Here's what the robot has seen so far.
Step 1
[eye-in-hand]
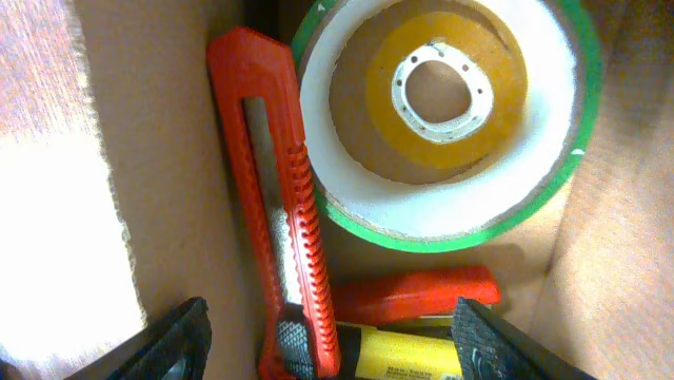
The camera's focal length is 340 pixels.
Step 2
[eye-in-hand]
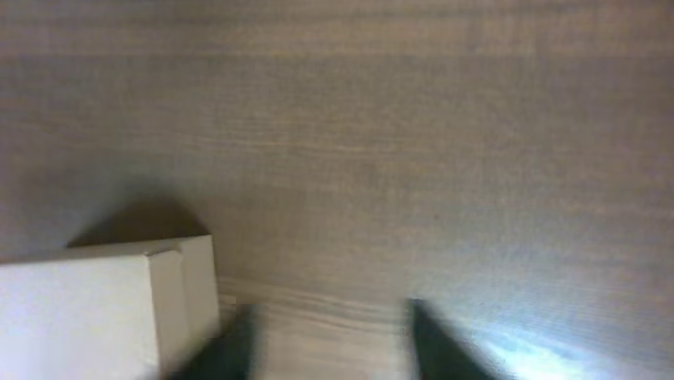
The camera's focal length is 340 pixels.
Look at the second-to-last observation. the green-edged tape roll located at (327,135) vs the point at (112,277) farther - the point at (112,277)
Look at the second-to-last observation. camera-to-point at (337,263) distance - 17.8 cm
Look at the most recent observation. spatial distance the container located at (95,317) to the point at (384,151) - 28.5 cm
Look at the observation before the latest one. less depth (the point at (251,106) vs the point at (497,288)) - the point at (251,106)
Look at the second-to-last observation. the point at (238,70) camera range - 9.9 cm
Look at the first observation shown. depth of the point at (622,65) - 12.6 cm
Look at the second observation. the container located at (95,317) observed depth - 27.2 cm
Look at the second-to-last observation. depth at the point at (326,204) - 12.0 cm
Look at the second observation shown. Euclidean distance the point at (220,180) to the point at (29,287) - 18.0 cm
